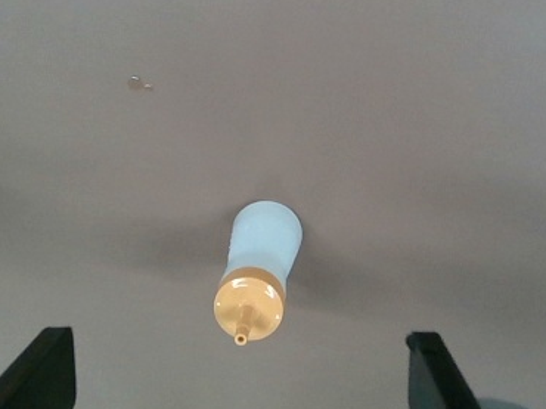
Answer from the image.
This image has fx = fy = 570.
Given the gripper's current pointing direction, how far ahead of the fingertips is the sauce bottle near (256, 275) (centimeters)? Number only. 26.4
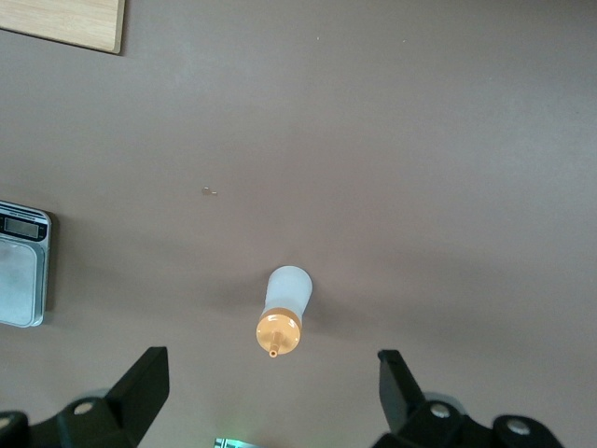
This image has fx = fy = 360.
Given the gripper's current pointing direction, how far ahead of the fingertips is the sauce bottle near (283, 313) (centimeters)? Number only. 26.3
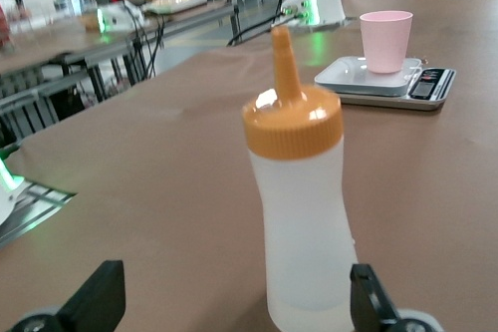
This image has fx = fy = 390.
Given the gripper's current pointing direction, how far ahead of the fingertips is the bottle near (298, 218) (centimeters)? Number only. 3.4
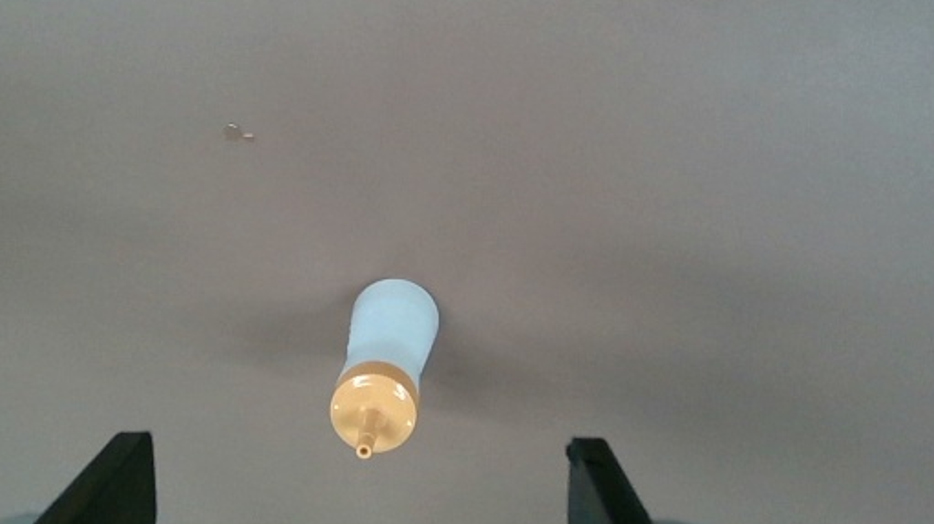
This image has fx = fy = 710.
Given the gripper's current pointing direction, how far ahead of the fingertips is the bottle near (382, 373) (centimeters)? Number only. 26.0
